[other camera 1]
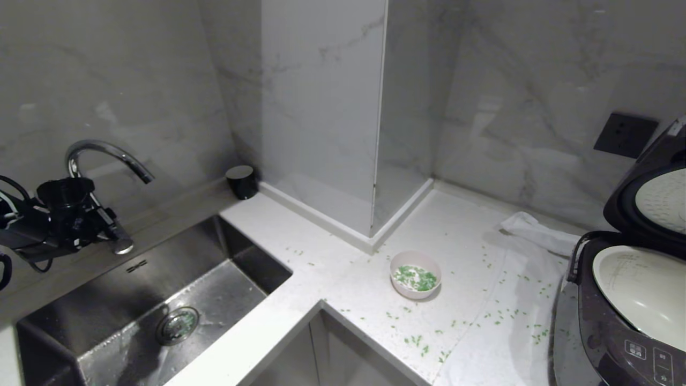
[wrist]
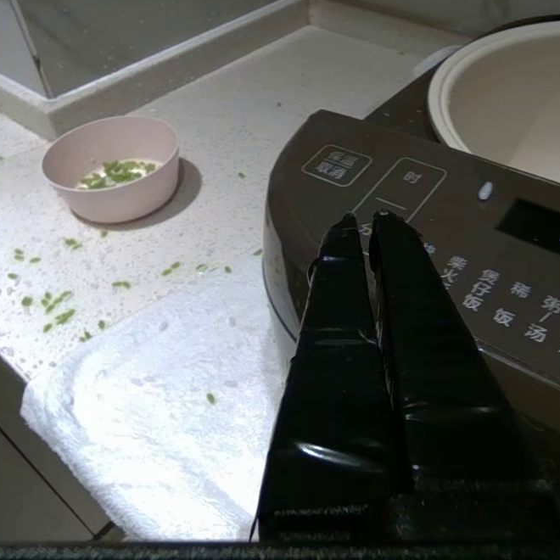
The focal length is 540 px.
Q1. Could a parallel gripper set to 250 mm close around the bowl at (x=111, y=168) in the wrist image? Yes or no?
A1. Yes

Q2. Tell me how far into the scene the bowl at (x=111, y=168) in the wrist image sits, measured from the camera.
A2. Approx. 532 mm

